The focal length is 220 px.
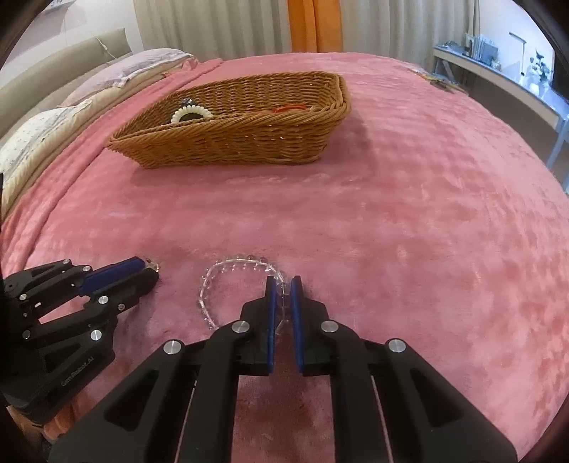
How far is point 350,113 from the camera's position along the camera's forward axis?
0.894 ft

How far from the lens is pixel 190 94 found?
0.29 meters

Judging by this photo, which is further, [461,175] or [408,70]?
[408,70]

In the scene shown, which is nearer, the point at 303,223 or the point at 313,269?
the point at 313,269

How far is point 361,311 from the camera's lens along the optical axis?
11.2 cm

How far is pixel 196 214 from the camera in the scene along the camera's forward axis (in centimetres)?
17.3

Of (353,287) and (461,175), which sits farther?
(461,175)

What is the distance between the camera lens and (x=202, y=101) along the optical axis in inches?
11.72

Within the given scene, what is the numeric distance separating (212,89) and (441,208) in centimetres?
35.0

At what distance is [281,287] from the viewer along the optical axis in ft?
0.41

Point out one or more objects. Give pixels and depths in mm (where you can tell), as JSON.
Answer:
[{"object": "bracelet", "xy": [221, 270]}, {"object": "basket", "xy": [231, 142], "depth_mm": 182}]

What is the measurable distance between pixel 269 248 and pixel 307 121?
0.309 feet

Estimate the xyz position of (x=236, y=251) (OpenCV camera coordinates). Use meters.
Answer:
(-0.032, 0.013, 0.146)

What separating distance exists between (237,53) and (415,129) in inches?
73.06

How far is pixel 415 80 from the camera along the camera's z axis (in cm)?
48.6

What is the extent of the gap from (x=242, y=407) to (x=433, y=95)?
2.165 ft

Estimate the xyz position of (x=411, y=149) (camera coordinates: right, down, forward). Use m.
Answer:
(0.147, -0.095, 0.208)

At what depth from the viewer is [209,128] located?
0.16 meters
